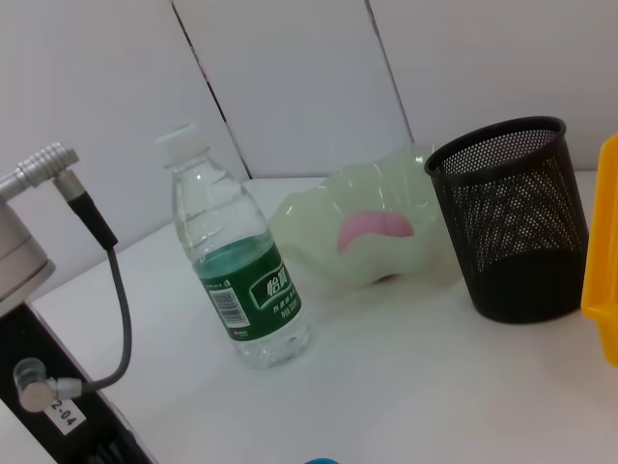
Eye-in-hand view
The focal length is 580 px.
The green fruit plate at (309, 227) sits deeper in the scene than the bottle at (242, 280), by 7 in.
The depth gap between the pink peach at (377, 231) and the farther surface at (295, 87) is 13 in.
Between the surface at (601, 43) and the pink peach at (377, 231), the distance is 9 in.
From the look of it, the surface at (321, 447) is 13 in from the camera.
